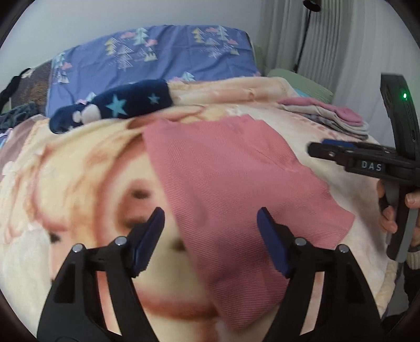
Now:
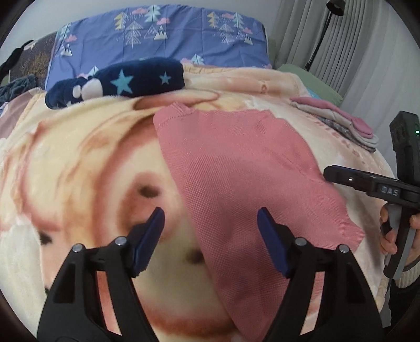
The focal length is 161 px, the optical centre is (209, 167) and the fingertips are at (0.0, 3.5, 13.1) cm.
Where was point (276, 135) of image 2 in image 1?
[256, 136]
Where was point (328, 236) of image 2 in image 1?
[319, 225]
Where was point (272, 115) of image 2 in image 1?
[251, 119]
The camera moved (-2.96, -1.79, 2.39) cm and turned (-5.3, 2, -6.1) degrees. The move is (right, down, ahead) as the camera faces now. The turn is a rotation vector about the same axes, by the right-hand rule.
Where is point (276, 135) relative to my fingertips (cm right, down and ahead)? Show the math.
Same point in image 1: (256, 136)
Lens distortion: too large to triangulate
Depth by eye ≈ 22.0 cm
Right of the camera ≈ 9.9 cm
Down from the camera ≈ -4.7 cm
Offset = (right, down, depth) - fingertips = (9.9, -4.7, 22.0) - (0.0, 3.5, 13.1) = (9.9, -8.2, 8.9) cm
Between the fingers? no
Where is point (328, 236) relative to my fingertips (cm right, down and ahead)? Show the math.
Same point in image 1: (319, 225)
Lens distortion: too large to triangulate
Depth by eye ≈ 12.5 cm
Right of the camera ≈ 12.7 cm
Down from the camera ≈ 7.4 cm
Offset = (right, down, depth) - fingertips = (12.7, 7.4, 12.5) - (0.0, 3.5, 13.1) = (12.7, 3.9, -0.6) cm
Between the fingers? no
